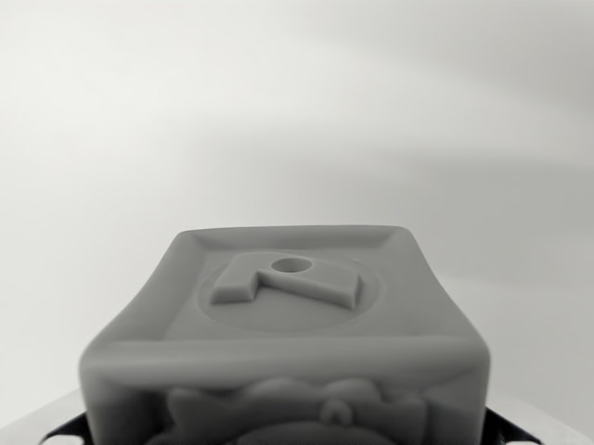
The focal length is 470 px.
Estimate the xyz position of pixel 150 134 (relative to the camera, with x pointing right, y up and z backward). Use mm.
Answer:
(-71, 41, -218)

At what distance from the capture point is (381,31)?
206 millimetres

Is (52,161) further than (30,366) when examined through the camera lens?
No

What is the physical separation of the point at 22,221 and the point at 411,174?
18.9 centimetres

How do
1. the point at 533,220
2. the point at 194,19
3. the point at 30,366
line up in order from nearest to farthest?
1. the point at 194,19
2. the point at 533,220
3. the point at 30,366

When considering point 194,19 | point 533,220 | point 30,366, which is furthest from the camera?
point 30,366

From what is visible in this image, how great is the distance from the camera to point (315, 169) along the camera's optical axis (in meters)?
0.22

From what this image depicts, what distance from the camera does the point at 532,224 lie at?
23.0 cm

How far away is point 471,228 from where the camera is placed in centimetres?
23.1

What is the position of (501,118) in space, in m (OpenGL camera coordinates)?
(0.090, 0.048, -0.216)

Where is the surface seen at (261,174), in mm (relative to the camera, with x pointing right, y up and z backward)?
(-20, 23, -223)

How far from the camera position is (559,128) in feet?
0.71

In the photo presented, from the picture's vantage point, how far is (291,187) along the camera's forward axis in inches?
8.87

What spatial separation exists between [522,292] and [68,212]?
0.751 ft

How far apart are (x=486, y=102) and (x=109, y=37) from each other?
0.17 m

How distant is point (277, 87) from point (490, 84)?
0.312 ft

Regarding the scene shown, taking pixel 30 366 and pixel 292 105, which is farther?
pixel 30 366

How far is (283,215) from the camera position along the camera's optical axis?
0.23 metres

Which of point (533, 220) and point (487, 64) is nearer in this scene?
point (487, 64)

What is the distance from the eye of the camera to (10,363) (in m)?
0.25

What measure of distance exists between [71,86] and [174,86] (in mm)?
46

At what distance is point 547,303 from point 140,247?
0.21 metres

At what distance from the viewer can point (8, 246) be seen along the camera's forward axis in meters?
0.23
